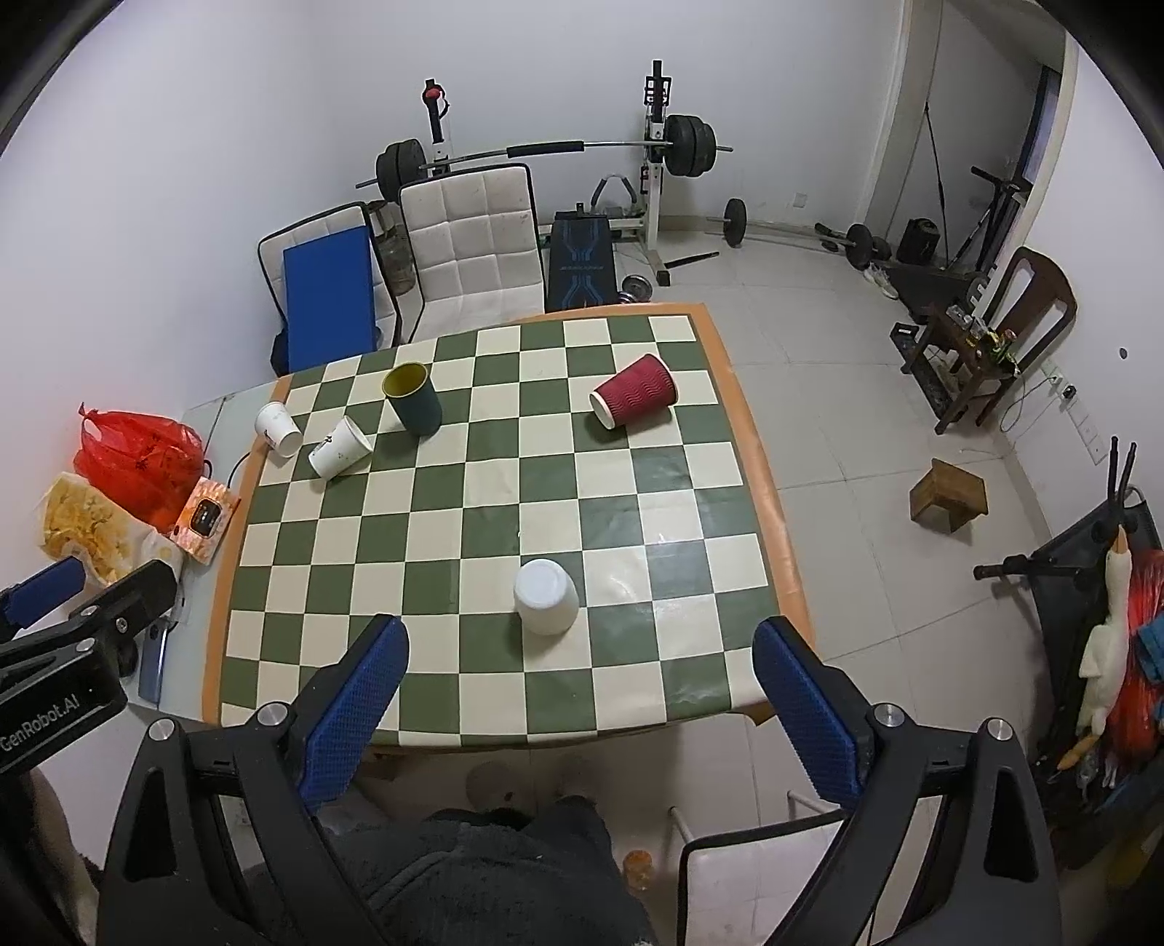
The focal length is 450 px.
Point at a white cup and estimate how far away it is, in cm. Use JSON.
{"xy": [546, 597], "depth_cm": 49.1}
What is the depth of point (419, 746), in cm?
49.9
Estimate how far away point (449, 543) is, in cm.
63.2
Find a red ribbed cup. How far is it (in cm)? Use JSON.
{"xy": [634, 392], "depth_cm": 65.4}
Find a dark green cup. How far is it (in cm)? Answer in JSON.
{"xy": [413, 397], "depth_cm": 63.8}
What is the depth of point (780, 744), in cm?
106.9
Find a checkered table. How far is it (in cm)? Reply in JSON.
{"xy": [510, 510], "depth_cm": 65.2}
